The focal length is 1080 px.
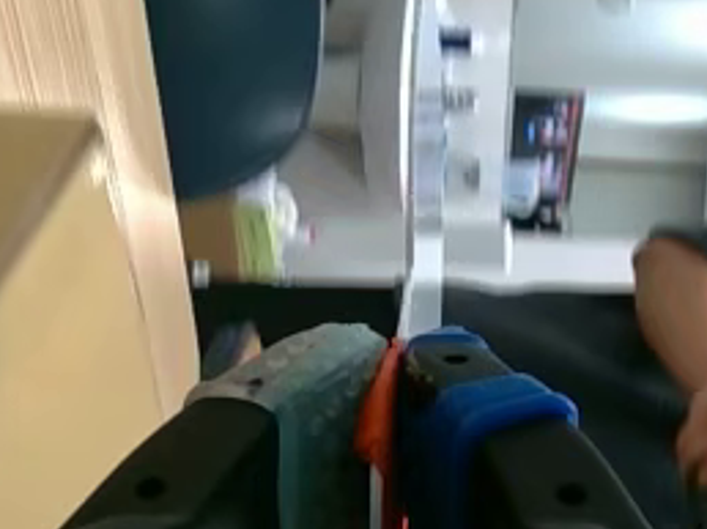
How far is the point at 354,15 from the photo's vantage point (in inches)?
99.39

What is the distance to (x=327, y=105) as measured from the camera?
2376mm

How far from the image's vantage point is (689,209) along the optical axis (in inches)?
112.01

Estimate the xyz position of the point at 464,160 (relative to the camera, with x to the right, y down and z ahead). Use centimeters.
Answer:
(26.3, -24.2, 253.2)

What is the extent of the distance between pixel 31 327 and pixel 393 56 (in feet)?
6.888

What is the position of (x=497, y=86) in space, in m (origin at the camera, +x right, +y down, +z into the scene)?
(0.337, -0.413, 2.510)

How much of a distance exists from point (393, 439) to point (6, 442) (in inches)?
3.66

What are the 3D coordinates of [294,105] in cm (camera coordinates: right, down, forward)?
(-3.3, -9.3, 64.9)

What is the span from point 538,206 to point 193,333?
2213 mm

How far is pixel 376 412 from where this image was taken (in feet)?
0.379

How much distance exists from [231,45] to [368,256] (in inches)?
72.09

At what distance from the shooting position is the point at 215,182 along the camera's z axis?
2.103 feet

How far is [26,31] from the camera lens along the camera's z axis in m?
0.428

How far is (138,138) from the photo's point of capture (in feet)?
1.817

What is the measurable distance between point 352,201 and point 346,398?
233.3 cm

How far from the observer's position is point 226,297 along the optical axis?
3.790ft

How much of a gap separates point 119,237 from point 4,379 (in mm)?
55

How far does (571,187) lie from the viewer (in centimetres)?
284.8
